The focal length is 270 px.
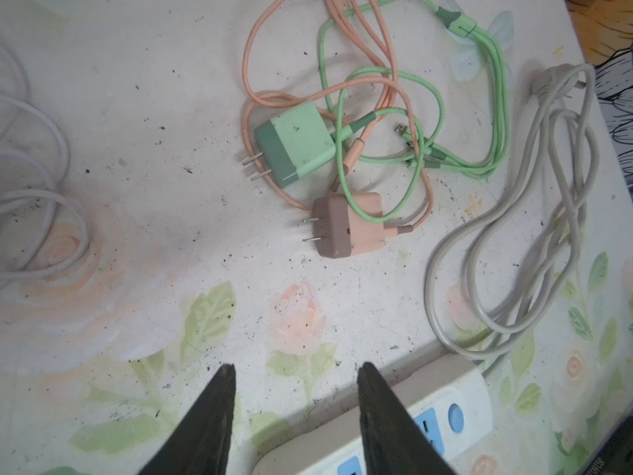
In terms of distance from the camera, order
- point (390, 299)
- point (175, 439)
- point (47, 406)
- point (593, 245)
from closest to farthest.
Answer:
point (175, 439) < point (47, 406) < point (390, 299) < point (593, 245)

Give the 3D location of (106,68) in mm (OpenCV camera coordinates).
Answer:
(-137, -103, 162)

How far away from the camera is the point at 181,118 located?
0.177 meters

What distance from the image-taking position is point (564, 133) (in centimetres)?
32.8

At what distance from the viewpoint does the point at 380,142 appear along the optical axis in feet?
0.774

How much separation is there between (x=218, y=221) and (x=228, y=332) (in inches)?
2.87

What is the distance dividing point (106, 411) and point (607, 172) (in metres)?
0.552

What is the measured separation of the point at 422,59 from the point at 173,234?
26.6 centimetres

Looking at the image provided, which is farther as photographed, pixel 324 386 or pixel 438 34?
pixel 438 34

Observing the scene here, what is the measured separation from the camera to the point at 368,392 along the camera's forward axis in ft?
0.277

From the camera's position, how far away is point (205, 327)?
0.177 metres

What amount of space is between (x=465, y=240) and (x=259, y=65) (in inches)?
9.23

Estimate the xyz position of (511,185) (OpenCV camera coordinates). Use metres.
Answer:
(0.203, -0.051, 0.292)

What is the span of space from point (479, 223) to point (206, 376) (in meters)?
0.266

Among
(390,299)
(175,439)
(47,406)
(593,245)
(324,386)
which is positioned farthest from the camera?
(593,245)

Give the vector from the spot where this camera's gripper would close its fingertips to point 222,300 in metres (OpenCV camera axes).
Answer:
(-0.059, -0.007, 0.086)

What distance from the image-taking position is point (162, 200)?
17.1 cm

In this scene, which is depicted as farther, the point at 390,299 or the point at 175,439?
the point at 390,299

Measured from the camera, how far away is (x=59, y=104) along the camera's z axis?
0.152 meters

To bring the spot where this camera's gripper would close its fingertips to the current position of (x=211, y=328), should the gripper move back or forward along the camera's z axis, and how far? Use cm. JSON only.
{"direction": "forward", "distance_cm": 8.2}

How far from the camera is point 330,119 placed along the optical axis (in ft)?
0.711

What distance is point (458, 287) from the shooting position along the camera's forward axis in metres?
0.259

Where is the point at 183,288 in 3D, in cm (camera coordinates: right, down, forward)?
(-8.9, 3.2, 17.3)

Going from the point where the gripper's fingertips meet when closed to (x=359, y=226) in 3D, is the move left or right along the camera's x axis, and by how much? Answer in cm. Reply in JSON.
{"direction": "right", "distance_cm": 3.6}

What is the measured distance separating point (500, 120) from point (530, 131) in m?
0.032

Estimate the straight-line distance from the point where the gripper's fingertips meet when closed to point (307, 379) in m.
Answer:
0.117

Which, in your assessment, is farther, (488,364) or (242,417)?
(488,364)
